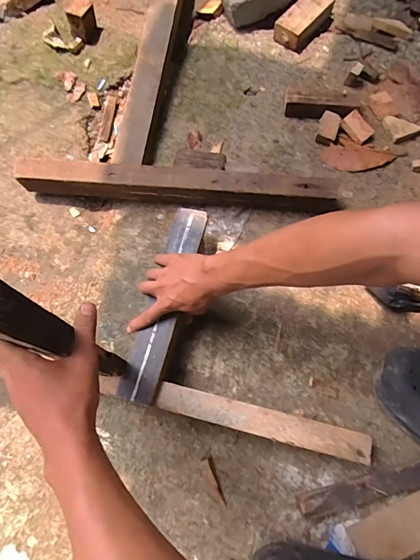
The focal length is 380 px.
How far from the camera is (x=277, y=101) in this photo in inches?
31.24

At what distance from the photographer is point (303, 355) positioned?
62.0cm

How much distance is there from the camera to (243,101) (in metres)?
0.80

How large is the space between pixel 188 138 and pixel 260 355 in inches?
17.77

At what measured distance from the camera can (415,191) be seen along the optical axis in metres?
0.71

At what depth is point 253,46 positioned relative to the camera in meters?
0.84

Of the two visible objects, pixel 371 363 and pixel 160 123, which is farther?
pixel 160 123

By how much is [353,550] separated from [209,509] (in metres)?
0.21

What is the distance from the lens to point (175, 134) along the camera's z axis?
0.78m

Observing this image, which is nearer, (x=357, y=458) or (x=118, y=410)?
(x=357, y=458)

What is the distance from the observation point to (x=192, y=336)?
2.145 ft

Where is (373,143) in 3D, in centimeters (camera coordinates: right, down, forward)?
(33.7, -27.9, 75.6)

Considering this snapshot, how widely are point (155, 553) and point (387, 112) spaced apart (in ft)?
2.75

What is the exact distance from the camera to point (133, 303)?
26.50 inches

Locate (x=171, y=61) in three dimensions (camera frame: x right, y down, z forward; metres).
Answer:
(-0.082, -0.480, 0.843)

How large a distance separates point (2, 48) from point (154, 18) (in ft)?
1.21

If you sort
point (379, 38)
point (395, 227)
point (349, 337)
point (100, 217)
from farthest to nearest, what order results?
point (379, 38) > point (100, 217) > point (349, 337) > point (395, 227)

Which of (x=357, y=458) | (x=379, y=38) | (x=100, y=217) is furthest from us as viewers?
(x=379, y=38)

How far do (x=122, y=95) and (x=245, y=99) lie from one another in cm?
27.9

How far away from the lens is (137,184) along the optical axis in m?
0.67

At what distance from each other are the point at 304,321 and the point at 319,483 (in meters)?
0.24

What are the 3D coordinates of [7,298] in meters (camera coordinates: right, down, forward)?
(-0.141, 0.013, 0.278)

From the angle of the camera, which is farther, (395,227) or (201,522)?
(201,522)
